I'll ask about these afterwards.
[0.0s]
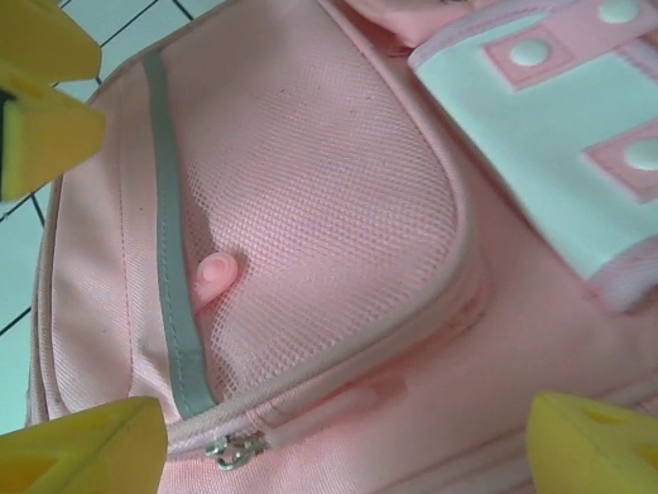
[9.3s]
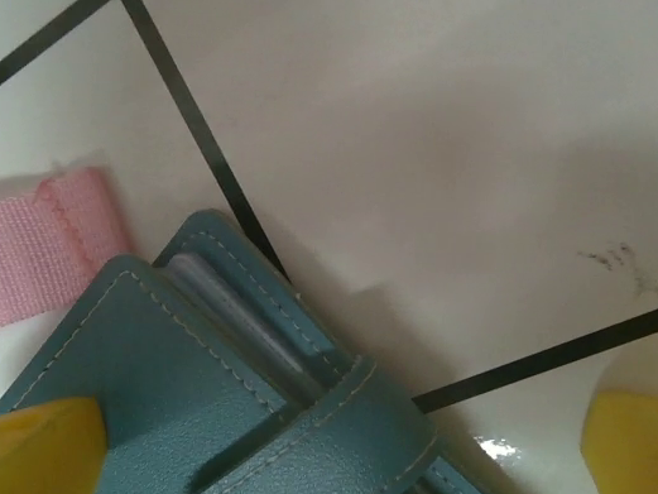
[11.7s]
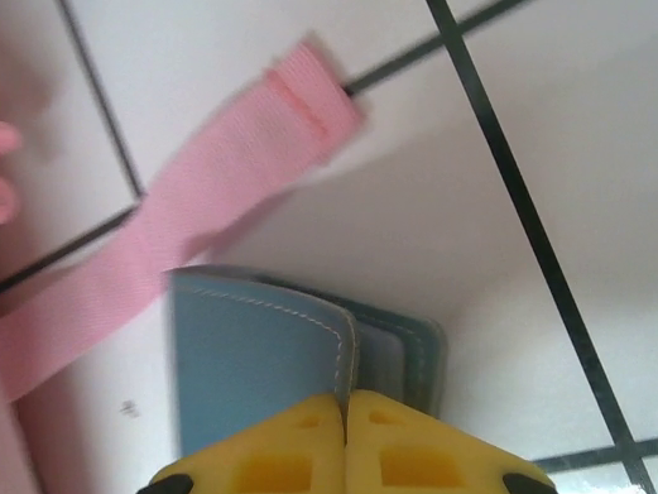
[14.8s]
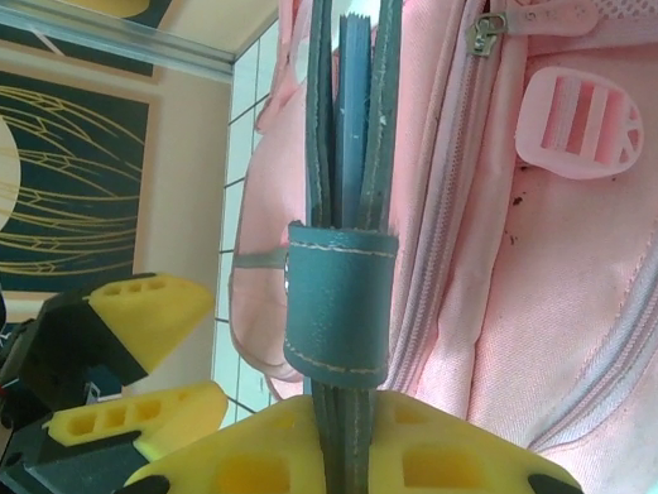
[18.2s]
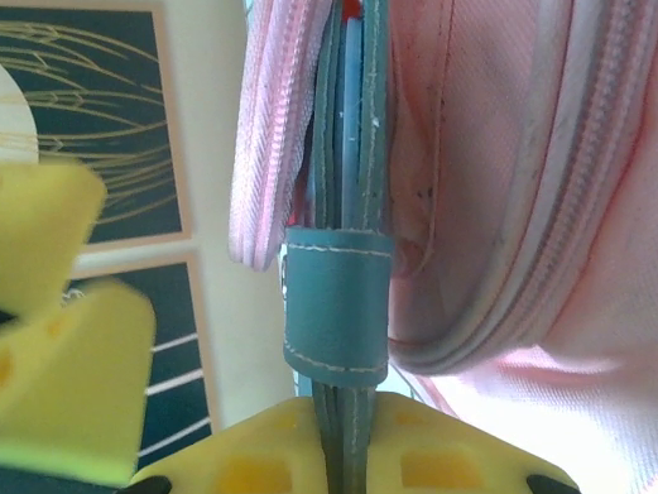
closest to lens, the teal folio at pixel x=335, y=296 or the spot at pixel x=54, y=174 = teal folio at pixel x=335, y=296
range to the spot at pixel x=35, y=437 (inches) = 3.7
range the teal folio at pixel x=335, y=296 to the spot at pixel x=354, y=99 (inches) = 1.2
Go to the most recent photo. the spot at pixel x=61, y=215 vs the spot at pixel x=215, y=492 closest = spot at pixel x=215, y=492
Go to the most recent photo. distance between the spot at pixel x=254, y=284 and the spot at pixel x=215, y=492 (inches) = 27.1
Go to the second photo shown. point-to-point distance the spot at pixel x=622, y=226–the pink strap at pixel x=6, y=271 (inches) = 5.1
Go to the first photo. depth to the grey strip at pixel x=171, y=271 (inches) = 6.9
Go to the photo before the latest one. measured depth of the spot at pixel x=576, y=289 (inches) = 6.5
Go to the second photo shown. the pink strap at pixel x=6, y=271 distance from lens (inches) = 4.6
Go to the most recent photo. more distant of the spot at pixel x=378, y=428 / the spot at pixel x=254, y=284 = spot at pixel x=254, y=284
